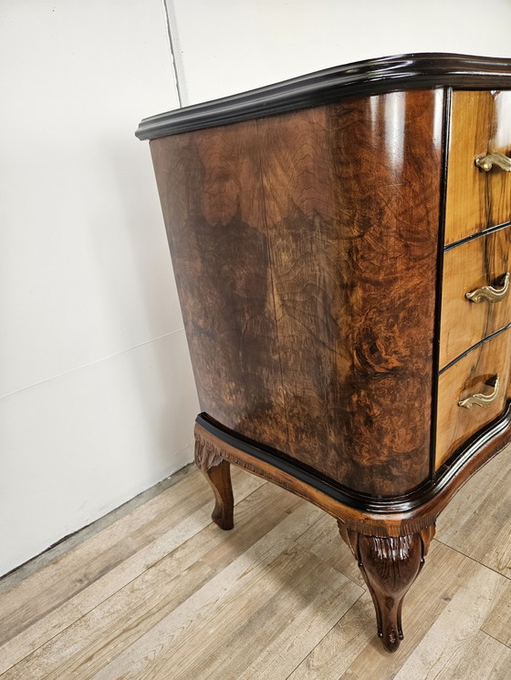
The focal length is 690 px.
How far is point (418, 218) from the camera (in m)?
0.917
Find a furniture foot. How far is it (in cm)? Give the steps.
Location: (389, 573)
Edge pixels: (386, 536), (392, 651)
Apparent span = √((392 - 386)² + (651 - 536)²) = 115 px
Actual span ≈ 18.4 cm
Depth = focal length × actual span / apparent span = 690 × 18.4 / 115 = 110.4 cm
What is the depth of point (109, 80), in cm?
139.5
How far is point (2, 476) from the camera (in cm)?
142.8
